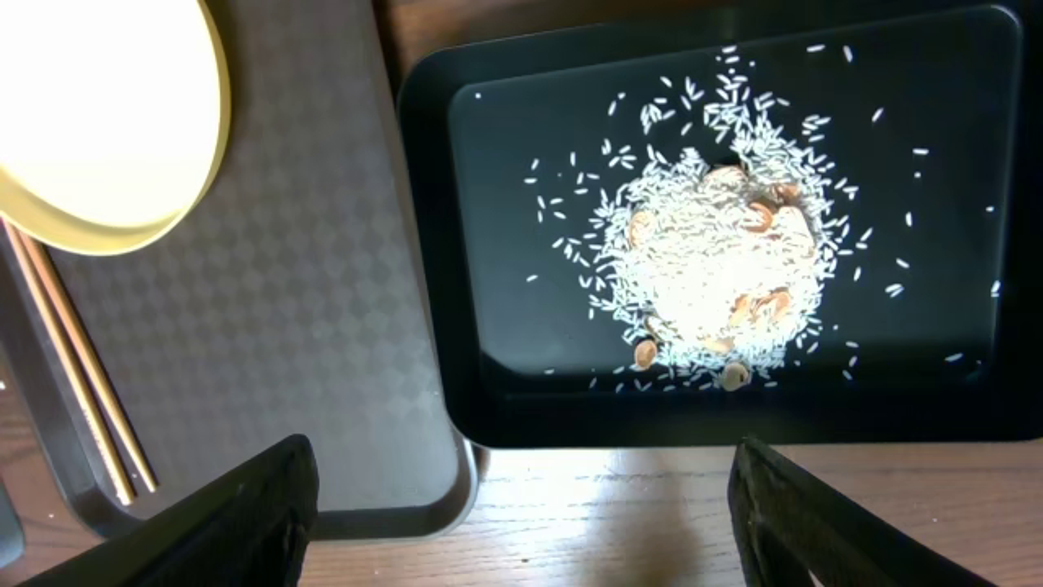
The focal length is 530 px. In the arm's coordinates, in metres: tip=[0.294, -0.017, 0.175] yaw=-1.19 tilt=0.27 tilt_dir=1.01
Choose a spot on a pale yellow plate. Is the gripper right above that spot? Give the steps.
Pale yellow plate: at (114, 70)
Going straight down, the gripper lands at: (576, 283)
Offset right in the picture ≈ -0.249 m
Offset up in the picture ≈ 0.109 m
Picture right, in the arm's axes = (cos(yaw), sin(yaw)) = (cos(-1.19), sin(-1.19)) = (0.372, -0.928)
Picture up, in the arm's axes = (-sin(yaw), cos(yaw)) = (0.928, 0.372)
Move = offset right * picture right + offset up * picture up = -0.249 * (0.372, -0.928) + 0.109 * (0.928, 0.372) = (0.009, 0.272) m
New position = tip + move = (0.294, -0.017) + (0.009, 0.272) = (0.303, 0.255) m
Length of the move = sqrt(0.009^2 + 0.272^2) = 0.272 m
Lined up (within 0.02 m)? 0.272 >= 0.02, so no
